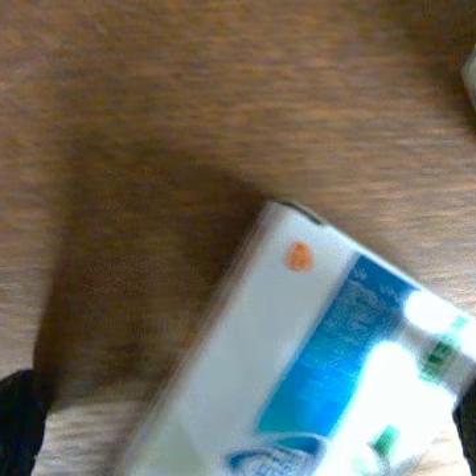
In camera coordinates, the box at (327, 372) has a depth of 8 centimetres.
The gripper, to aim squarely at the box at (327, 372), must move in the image up.
